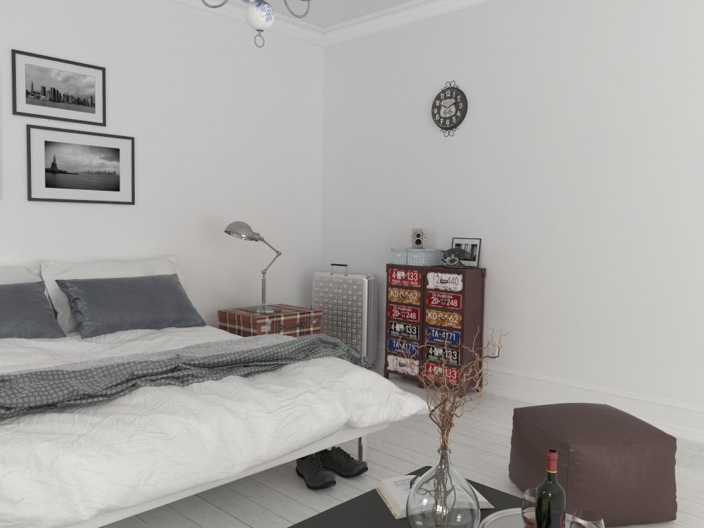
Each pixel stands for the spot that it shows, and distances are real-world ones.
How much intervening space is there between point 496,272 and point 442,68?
166 cm

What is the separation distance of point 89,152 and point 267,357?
86.1 inches

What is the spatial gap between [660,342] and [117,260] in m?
3.57

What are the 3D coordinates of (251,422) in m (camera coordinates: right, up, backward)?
(-0.40, -0.64, -2.45)

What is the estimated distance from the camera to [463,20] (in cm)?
463

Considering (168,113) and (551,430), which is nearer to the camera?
(551,430)

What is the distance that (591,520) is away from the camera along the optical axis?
5.82 ft

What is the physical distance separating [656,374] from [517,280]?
109 cm

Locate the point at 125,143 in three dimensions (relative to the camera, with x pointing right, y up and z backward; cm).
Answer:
(-163, 87, -437)

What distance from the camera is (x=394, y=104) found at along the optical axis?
202 inches

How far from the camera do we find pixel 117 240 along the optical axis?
14.4 ft

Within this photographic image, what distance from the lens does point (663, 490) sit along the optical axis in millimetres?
2512

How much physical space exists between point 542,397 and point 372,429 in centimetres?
175

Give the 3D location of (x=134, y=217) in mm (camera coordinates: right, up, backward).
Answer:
(-1593, 340, -4462)

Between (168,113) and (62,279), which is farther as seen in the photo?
(168,113)

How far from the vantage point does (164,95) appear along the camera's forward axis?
4.58m

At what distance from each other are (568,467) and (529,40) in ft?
9.85

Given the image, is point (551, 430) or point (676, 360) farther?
point (676, 360)

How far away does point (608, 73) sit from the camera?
12.8 ft

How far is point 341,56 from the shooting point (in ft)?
18.2

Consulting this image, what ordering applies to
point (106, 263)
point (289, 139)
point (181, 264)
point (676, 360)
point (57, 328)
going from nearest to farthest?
1. point (57, 328)
2. point (676, 360)
3. point (106, 263)
4. point (181, 264)
5. point (289, 139)

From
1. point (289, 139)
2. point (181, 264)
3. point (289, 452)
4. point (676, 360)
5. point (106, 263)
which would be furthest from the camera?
point (289, 139)

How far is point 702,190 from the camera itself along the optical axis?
3.54 meters
